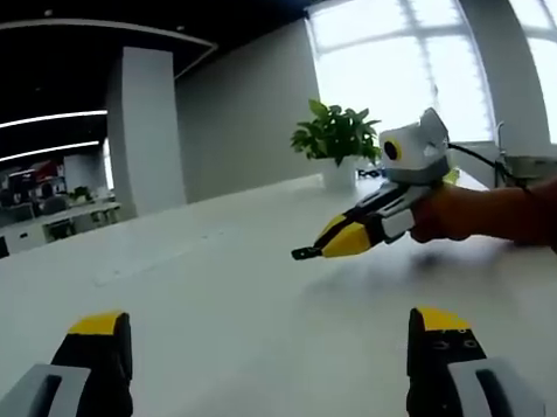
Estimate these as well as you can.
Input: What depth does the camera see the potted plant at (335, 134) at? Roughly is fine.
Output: That's 87 cm.
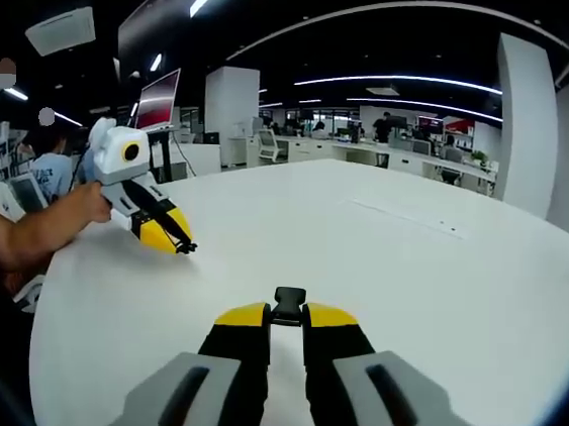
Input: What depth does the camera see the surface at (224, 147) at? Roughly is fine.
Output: That's 464 cm.
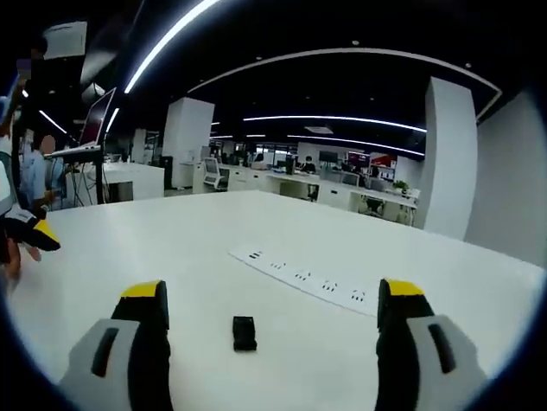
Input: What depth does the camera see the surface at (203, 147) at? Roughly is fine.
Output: That's 375 cm.
